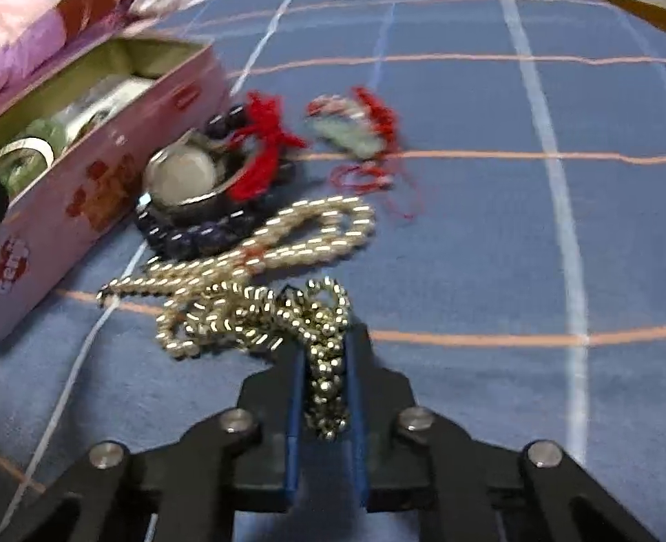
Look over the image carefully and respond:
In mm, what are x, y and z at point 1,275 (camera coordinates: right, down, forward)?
(-153, 6, 152)

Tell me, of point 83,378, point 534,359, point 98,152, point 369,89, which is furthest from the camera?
point 369,89

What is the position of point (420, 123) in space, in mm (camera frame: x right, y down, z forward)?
(44, -72, 196)

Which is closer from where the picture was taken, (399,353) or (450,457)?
(450,457)

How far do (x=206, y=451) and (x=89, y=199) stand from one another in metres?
0.16

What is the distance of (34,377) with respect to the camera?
0.15m

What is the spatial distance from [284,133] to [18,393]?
16.7 cm

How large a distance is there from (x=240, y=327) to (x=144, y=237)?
0.249 ft

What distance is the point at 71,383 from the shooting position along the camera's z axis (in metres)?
0.15

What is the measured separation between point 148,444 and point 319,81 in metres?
0.21

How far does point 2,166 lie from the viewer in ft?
0.73

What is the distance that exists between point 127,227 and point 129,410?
97mm

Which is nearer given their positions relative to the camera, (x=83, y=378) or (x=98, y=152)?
(x=83, y=378)

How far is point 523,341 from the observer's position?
126 millimetres

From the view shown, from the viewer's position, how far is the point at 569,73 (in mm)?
195

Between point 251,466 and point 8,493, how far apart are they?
0.14 meters

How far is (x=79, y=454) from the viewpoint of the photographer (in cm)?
12.8

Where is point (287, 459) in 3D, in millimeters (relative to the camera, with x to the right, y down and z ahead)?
(-8, 35, 74)

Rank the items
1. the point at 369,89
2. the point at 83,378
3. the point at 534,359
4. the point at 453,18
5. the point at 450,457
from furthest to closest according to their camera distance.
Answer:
the point at 453,18
the point at 369,89
the point at 83,378
the point at 534,359
the point at 450,457

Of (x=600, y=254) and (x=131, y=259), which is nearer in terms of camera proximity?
(x=600, y=254)

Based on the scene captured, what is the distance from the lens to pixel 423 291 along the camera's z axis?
145 millimetres

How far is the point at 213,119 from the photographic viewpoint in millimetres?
196

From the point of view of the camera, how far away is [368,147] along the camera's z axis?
7.31 inches
